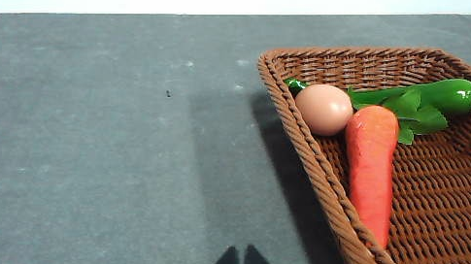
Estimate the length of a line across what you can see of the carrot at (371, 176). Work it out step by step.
Actual size ≈ 2.9 cm
Edge pixels: (349, 174), (392, 178)
Size in the image = √((392 - 349)² + (178 - 174)²) = 43 px
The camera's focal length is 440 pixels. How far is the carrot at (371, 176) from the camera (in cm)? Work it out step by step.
Distance = focal length × actual size / size in the image = 440 × 2.9 / 43 = 29.7 cm
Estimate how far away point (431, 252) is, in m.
0.274
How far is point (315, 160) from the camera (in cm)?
26.1
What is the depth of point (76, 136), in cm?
38.4
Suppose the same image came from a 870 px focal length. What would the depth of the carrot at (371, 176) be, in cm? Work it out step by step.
Distance = focal length × actual size / size in the image = 870 × 2.9 / 43 = 58.7 cm
